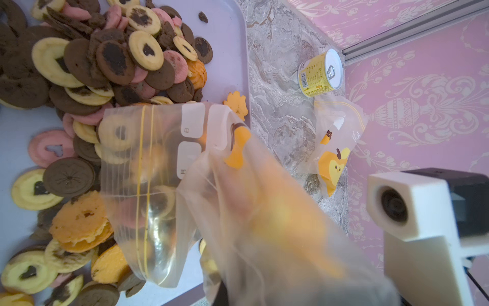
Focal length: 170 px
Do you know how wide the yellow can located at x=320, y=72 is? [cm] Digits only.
9.5
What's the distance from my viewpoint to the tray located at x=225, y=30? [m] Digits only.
0.254
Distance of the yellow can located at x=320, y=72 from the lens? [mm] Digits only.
336
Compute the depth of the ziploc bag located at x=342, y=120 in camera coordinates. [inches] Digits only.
14.3
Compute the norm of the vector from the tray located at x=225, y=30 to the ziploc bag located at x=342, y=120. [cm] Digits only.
28.2
